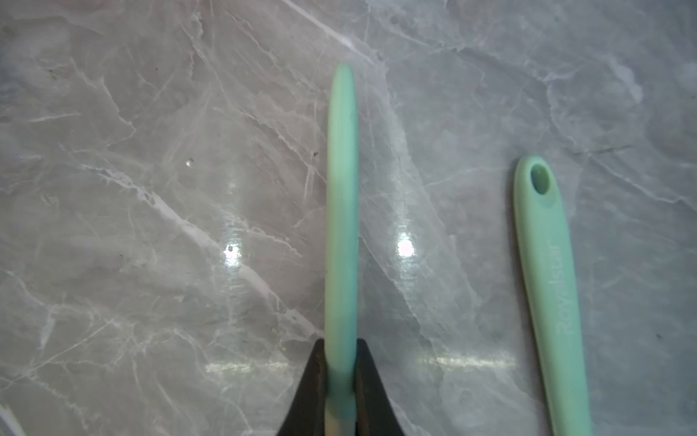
- What's the camera depth reading for the spot at (267, 258)?
- 12.0 cm
- If you measured straight from the spot at (389, 85) to the spot at (267, 258) with a ruler, what would you get?
- 10.3 cm
- Let me know the depth of the spot at (461, 35).
- 12.7 cm
